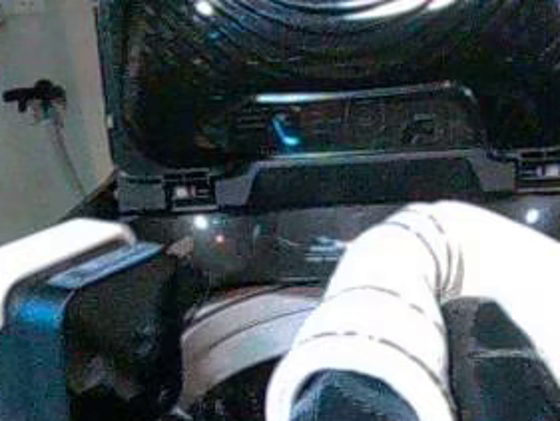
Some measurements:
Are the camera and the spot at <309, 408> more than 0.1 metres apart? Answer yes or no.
no
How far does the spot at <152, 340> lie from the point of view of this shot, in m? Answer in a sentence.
Measured from the camera, the spot at <152, 340> is 0.176 metres away.
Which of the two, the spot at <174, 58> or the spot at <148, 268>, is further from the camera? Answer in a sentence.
Of the spot at <174, 58> and the spot at <148, 268>, the one sitting further away is the spot at <174, 58>.
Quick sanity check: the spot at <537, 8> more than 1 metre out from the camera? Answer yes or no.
no
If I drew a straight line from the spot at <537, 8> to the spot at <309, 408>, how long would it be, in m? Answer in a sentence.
From the spot at <537, 8> to the spot at <309, 408> it is 0.640 metres.
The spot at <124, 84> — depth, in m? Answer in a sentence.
From the look of it, the spot at <124, 84> is 0.725 metres from the camera.
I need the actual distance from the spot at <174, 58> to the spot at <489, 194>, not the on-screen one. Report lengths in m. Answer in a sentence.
A straight line from the spot at <174, 58> to the spot at <489, 194> would be 0.291 metres long.
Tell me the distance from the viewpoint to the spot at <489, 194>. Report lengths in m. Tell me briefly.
The spot at <489, 194> sits 0.675 metres from the camera.
